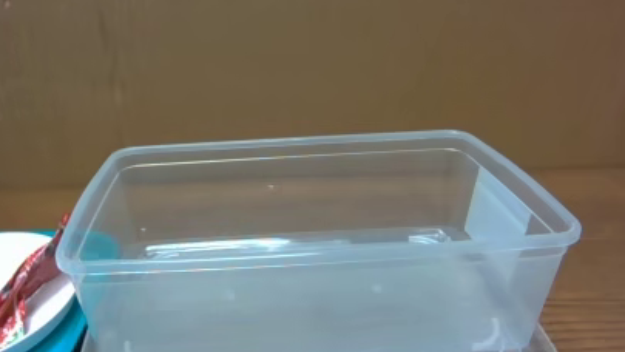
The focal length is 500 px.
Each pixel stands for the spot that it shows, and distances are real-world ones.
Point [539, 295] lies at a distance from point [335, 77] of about 345 mm.
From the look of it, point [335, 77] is 588 mm from the camera.
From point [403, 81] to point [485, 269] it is 341 mm.
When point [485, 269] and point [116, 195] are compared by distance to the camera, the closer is point [485, 269].
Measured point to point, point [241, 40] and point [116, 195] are 254 mm apart.
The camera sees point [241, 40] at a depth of 560 mm.
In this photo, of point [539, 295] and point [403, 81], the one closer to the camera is point [539, 295].
